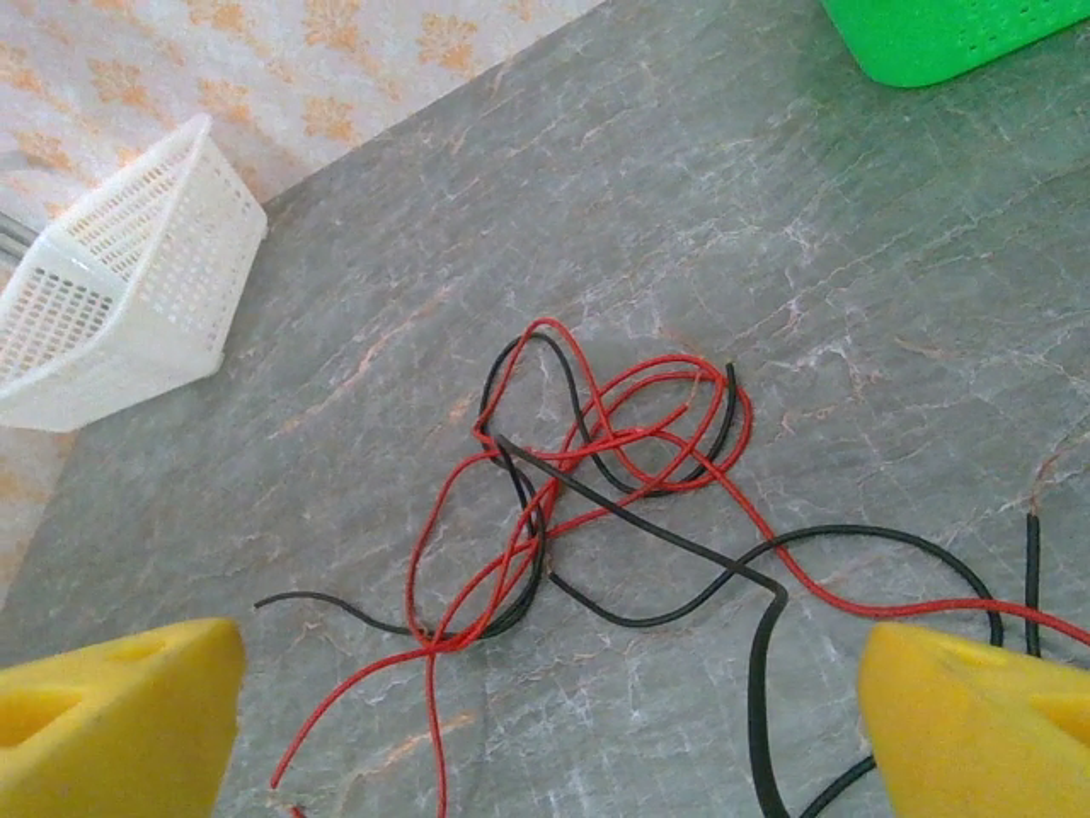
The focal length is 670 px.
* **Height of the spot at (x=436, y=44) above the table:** 3.8cm.
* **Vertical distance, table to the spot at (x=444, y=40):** 3.7cm.
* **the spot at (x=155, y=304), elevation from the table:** 8.2cm.
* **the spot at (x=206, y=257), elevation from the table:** 5.4cm.
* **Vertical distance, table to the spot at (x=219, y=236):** 5.1cm.
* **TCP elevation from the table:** 17.7cm.
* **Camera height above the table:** 26.0cm.
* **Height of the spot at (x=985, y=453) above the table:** 0.0cm.
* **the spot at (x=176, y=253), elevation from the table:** 8.3cm.
